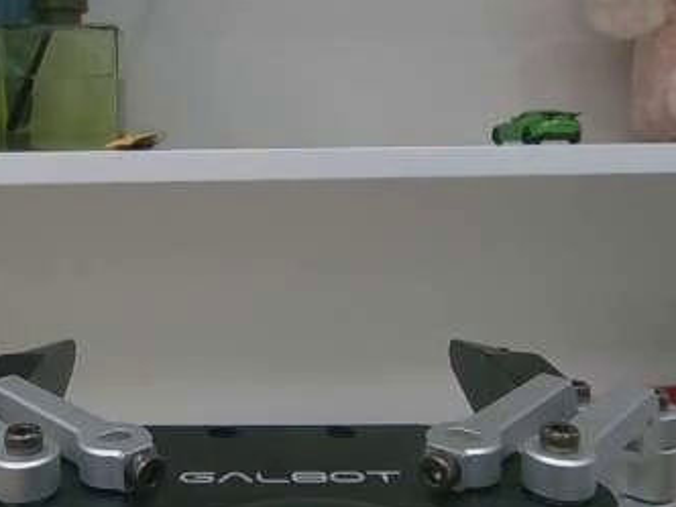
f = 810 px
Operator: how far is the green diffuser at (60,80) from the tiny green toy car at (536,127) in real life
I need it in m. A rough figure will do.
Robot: Straight line: 0.34m.
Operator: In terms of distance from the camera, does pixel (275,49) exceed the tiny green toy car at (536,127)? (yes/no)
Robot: yes
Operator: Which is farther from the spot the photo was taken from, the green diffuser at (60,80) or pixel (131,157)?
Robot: The green diffuser at (60,80) is the farther one.
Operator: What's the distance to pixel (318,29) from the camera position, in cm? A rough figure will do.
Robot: About 70cm from the camera.
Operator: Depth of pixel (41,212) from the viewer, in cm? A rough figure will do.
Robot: Looks like 66cm.
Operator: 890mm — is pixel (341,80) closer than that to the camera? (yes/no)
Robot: yes
